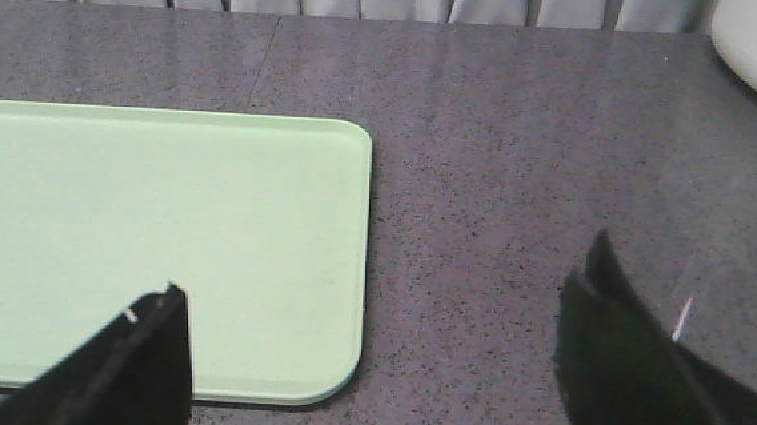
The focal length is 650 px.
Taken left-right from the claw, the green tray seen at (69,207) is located 20.0 cm to the left.
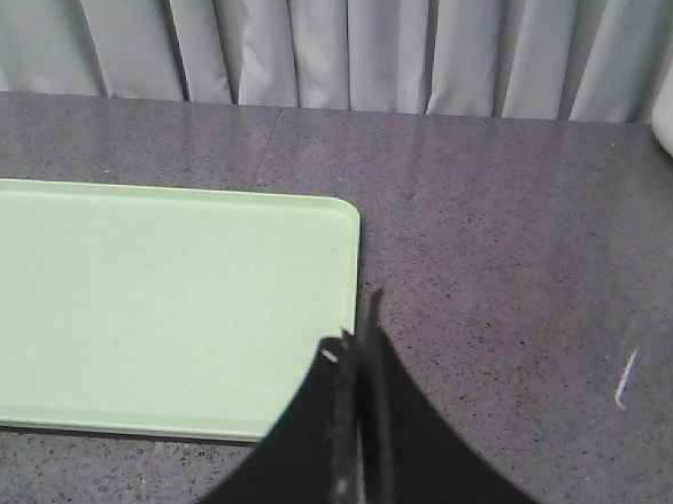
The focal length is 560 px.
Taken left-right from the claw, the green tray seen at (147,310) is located 15.0 cm to the left.
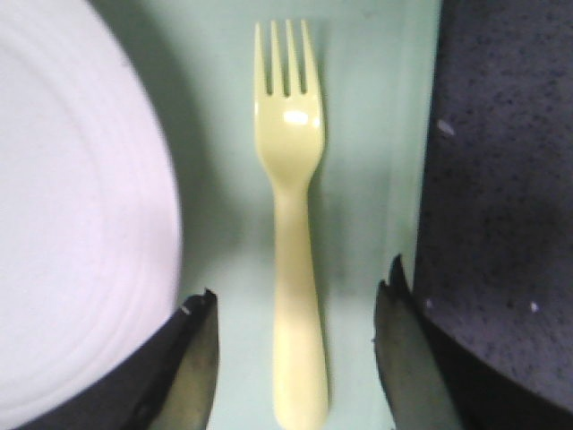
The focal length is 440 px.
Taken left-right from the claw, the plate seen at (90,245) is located 8.0 cm to the left.
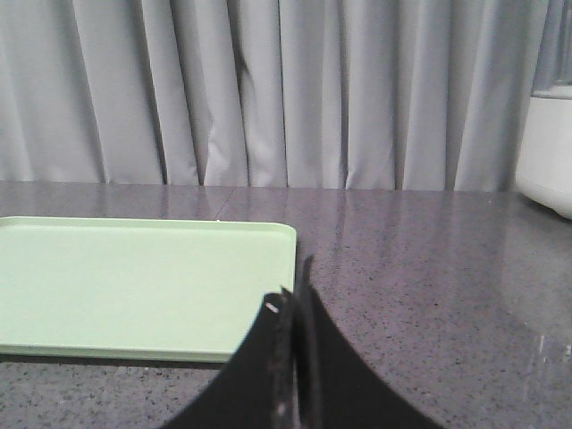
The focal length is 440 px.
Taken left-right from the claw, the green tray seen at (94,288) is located 17.1 cm to the left.
